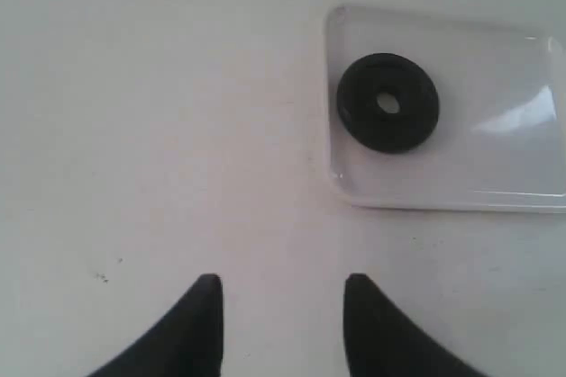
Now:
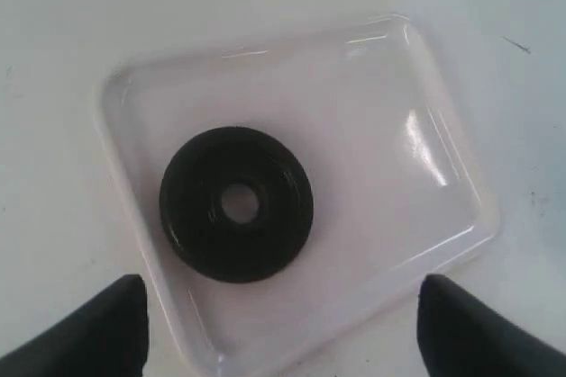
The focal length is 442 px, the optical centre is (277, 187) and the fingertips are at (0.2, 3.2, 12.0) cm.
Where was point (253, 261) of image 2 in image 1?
[386, 138]
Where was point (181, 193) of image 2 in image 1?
[354, 82]
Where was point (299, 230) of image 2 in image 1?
[423, 132]
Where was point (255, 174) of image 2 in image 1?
[403, 87]
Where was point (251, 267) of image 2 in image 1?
[383, 141]
